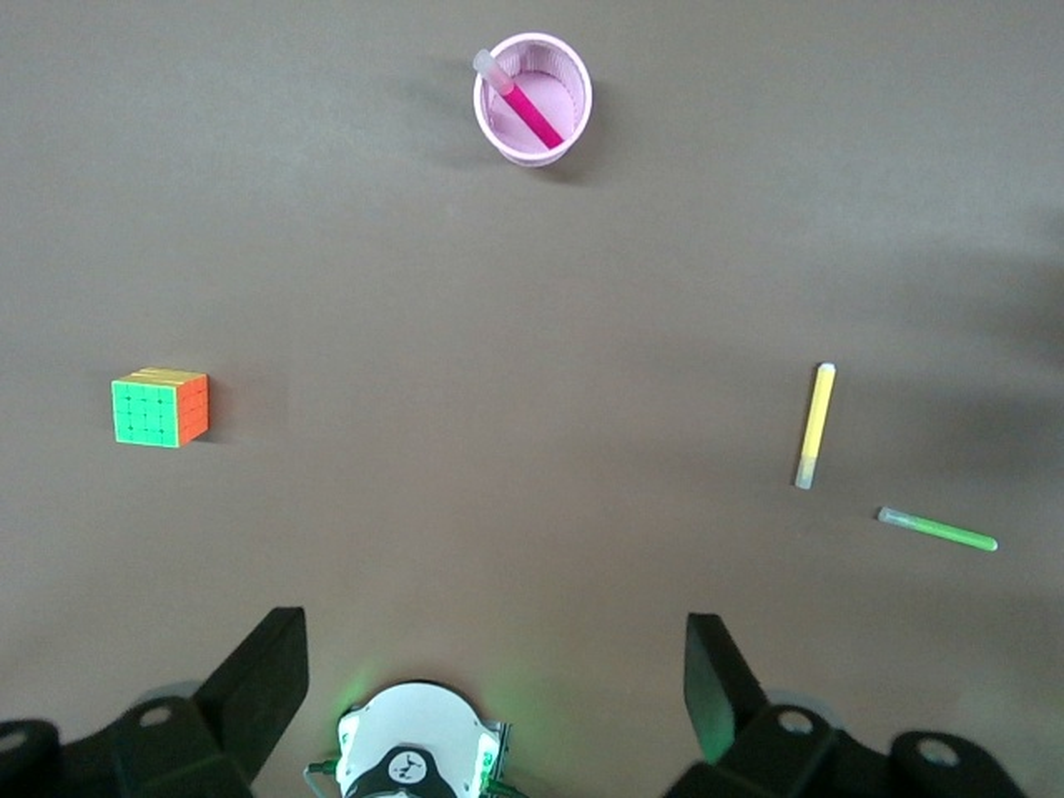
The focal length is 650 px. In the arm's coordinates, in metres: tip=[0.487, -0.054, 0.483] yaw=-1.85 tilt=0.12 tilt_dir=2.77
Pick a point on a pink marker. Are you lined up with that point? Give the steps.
Pink marker: at (486, 65)
Spot straight below the gripper: (531, 369)
Error right in the picture: about -0.026 m
Error up in the picture: about 0.243 m
Picture right, in the arm's axes = (cos(yaw), sin(yaw)) = (cos(-1.85), sin(-1.85)) = (-0.276, -0.961)
Picture up, in the arm's axes = (-sin(yaw), cos(yaw)) = (0.961, -0.276)
Move = error right * picture right + error up * picture up = -0.026 * (-0.276, -0.961) + 0.243 * (0.961, -0.276) = (0.241, -0.042) m
New position = tip + move = (0.487, -0.054) + (0.241, -0.042) = (0.728, -0.096) m
Distance to move = sqrt(0.241^2 + (-0.042)^2) = 0.245 m
Lined up (within 0.02 m)? 0.245 >= 0.02, so no
